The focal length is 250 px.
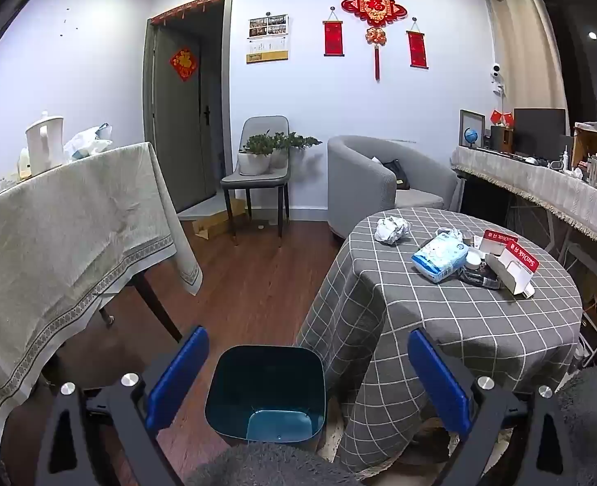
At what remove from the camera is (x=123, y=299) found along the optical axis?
1.083m

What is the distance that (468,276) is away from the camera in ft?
0.961

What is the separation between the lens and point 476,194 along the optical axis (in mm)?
1449

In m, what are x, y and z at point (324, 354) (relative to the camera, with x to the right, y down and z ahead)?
(0.053, 0.228, 0.478)

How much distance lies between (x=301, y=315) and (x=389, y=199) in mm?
643

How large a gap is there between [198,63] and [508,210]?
329.5 cm

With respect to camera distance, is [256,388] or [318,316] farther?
[256,388]

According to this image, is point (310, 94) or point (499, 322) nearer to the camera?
point (499, 322)

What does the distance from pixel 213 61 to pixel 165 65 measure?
70.8cm

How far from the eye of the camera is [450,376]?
0.227ft

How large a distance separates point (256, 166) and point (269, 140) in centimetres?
18.4

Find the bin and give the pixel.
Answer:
(265, 390)

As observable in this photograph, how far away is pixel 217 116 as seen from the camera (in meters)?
2.632

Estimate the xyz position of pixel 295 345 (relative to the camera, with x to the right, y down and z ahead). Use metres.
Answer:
(-0.007, 0.243, 0.564)

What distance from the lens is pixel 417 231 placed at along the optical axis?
1.518ft

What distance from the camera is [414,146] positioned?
163.6 cm

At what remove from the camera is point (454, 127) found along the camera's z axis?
150.5 centimetres

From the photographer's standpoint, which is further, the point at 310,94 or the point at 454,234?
the point at 310,94
